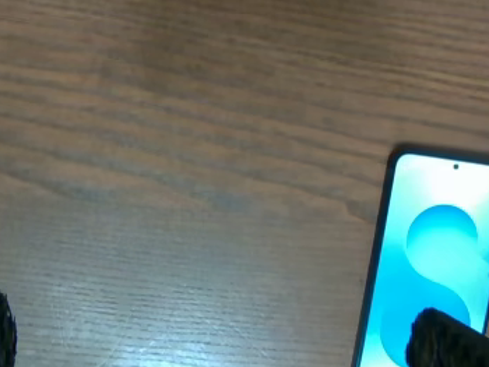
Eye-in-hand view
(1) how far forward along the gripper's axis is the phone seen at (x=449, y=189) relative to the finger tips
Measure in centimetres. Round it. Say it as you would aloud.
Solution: Sixteen centimetres.
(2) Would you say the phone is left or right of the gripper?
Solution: Right.
